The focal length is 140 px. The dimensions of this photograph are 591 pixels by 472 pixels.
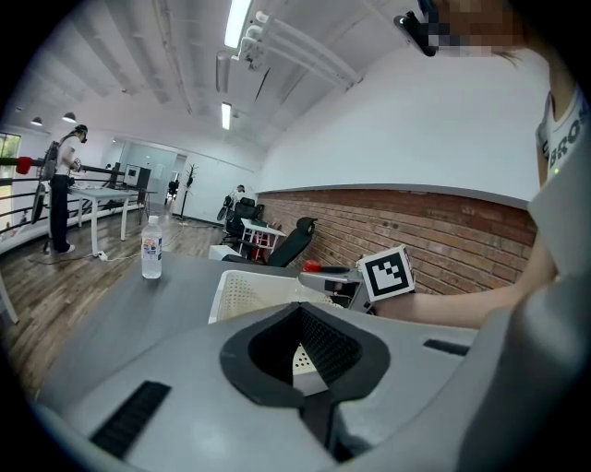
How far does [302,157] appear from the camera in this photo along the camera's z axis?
6.072 feet

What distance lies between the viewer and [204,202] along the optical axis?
3926 mm

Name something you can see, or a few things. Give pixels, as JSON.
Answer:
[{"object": "spare water bottle", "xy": [150, 249]}]

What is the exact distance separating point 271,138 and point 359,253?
4.259m

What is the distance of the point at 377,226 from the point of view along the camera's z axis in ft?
2.942

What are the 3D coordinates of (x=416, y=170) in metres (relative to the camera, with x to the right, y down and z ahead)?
(0.652, -0.352, 0.584)

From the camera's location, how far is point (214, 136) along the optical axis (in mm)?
3538

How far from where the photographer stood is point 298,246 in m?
1.175

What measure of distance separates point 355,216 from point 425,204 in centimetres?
52.4

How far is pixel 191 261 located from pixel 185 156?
16.520 ft

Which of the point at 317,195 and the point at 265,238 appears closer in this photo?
the point at 317,195

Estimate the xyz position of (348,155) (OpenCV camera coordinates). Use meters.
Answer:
(0.442, -0.682, 1.068)

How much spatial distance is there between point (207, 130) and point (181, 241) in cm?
368.0

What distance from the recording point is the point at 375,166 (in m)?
0.828

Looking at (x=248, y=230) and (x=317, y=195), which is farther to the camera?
(x=248, y=230)

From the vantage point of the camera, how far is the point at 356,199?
3.592 ft

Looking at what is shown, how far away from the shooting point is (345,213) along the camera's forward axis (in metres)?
1.176

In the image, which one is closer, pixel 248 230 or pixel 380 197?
pixel 380 197
